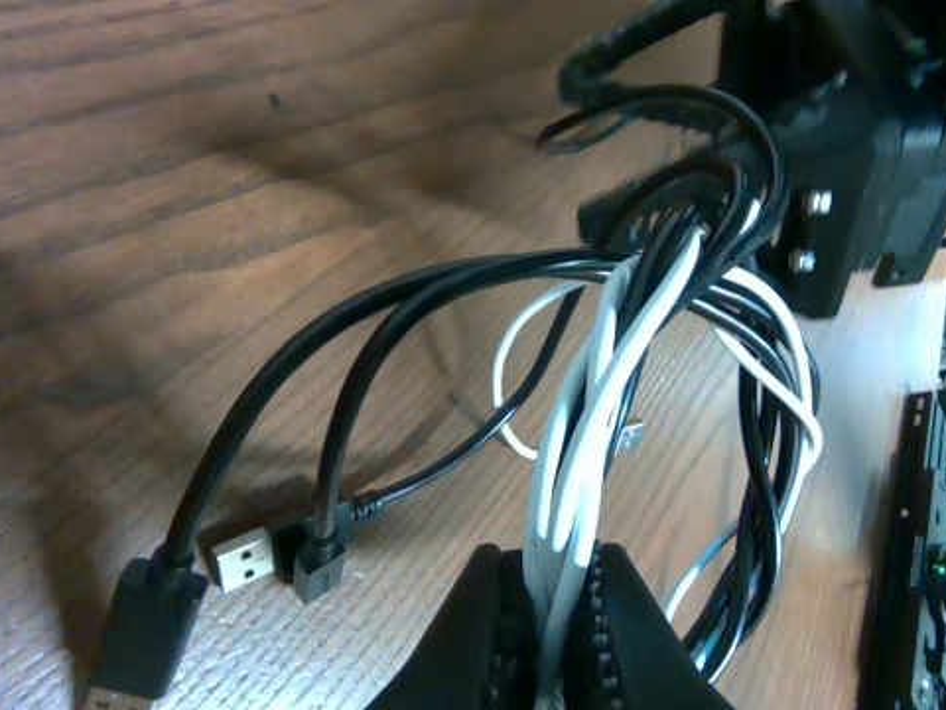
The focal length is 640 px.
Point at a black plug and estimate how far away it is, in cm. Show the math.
Position in the image: (160, 590)
Edge pixels: (105, 627), (181, 653)
Size in pixels = sqrt((181 - 105)^2 + (653 - 627)^2) = 80 px
Physical size ≈ 1.6 cm
Distance = focal length * physical size / size in pixels = 640 * 1.6 / 80 = 12.8 cm
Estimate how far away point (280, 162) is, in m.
0.188
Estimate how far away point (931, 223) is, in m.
0.172
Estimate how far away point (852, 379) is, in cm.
49.6
